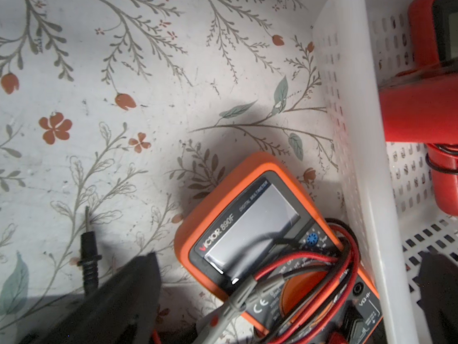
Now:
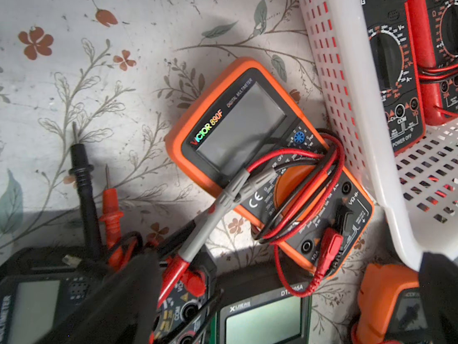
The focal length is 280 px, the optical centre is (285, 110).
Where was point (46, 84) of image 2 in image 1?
[61, 168]
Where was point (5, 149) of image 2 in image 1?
[16, 231]
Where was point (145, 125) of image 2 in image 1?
[154, 206]
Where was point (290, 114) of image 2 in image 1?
[304, 215]
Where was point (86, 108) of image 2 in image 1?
[97, 191]
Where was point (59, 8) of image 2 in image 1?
[80, 94]
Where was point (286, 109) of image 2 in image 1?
[300, 210]
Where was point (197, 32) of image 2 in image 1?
[214, 112]
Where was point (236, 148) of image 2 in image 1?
[245, 248]
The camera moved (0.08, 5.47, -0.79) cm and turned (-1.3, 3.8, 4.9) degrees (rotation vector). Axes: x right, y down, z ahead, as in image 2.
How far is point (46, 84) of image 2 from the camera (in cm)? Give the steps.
Match in image 1: (61, 168)
Lens distortion: small
Without the rotation = (61, 168) rotated by (1.3, -3.8, -4.9) degrees = (36, 185)
Shift in y = 185 − 84 = 101 px
Pixels from centre = 185 − 110 = 75 px
Depth = (focal length × move down − pixels from centre × move ahead) / shift = (280 × 5.47 − 75 × (-0.79)) / 101 = (1531.6 − (-59.25)) / 101 = 1590.85 / 101 = 15.8 cm
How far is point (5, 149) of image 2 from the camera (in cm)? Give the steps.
Match in image 1: (16, 231)
Lens distortion: small, but non-square pixels can throw off triangulation
Depth by eye ≈ 16.0 cm
